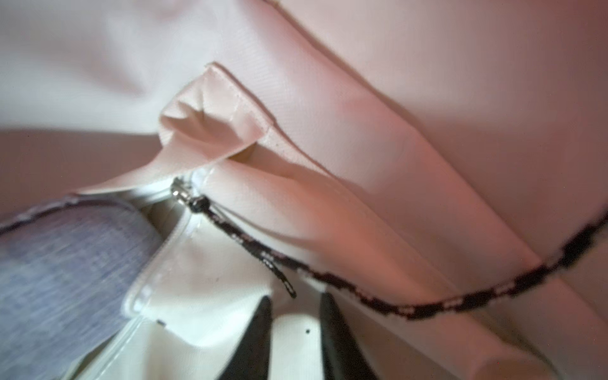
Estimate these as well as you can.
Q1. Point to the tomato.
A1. not in this picture

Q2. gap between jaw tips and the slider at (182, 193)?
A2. 2.6 in

